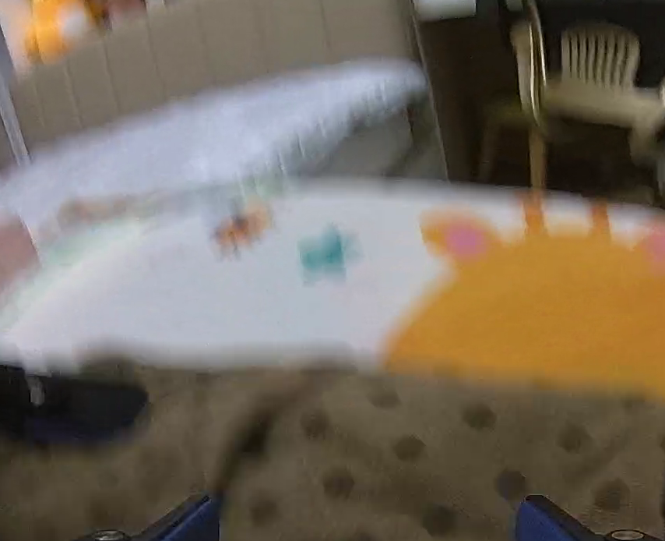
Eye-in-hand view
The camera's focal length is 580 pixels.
Prompt: Is the point at column 445, row 29 in excess of 0.6 m from the lens? True or false?
Response: True

Prompt: Need depth of the point at column 110, row 324 from the camera.
Response: ~0.395 m

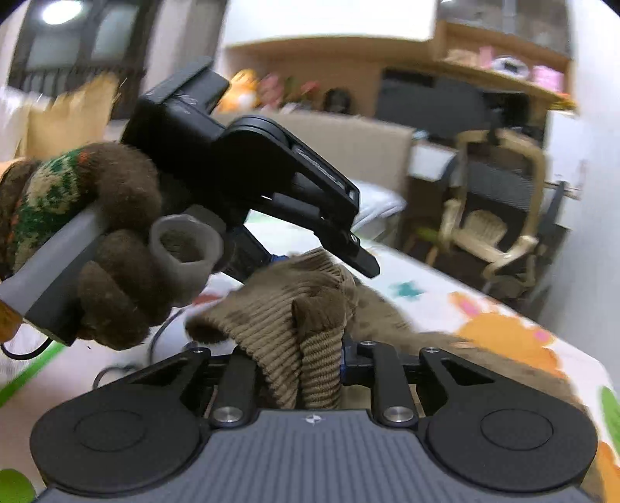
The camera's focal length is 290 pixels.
Prompt: Is the point at column 543, row 139 in excess of 3 m from the lens? True or false?
Response: False

Prompt: Need depth of the point at column 453, row 49 from the camera.
Response: ~1.326 m

